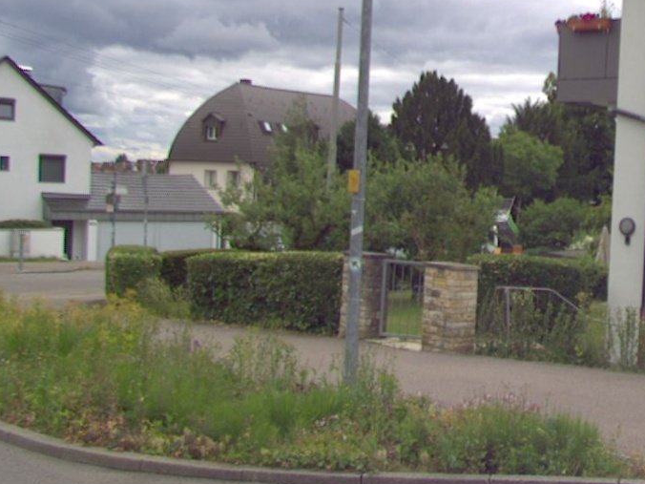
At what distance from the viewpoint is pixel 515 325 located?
46.6ft

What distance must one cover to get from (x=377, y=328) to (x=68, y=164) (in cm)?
3747

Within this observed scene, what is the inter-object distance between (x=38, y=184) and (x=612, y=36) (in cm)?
3768

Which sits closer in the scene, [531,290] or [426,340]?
[531,290]

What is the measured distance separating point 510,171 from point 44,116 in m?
31.1

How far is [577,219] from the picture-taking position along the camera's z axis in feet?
137

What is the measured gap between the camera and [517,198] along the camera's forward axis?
218 ft

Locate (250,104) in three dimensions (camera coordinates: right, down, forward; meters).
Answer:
(-4.48, -8.78, 64.32)

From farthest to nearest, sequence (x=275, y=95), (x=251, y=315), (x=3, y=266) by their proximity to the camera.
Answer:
1. (x=275, y=95)
2. (x=3, y=266)
3. (x=251, y=315)

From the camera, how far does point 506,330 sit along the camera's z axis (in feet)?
47.2

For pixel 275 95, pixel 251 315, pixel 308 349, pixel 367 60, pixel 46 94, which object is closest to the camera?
pixel 367 60

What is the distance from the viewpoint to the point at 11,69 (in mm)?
46849

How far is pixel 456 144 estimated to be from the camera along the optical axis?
197ft

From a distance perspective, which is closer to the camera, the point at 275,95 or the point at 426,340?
the point at 426,340

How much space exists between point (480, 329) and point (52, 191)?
3913 centimetres

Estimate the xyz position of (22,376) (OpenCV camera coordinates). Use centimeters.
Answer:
(-271, 121, 959)

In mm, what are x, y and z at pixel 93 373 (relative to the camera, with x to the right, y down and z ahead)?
(-2145, 1228, 9831)

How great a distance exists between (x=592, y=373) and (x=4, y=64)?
135 feet

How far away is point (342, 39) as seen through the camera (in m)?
31.6

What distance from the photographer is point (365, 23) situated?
354 inches

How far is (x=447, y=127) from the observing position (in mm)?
62469

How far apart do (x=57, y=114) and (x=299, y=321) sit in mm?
35984

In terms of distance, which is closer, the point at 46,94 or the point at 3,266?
the point at 3,266
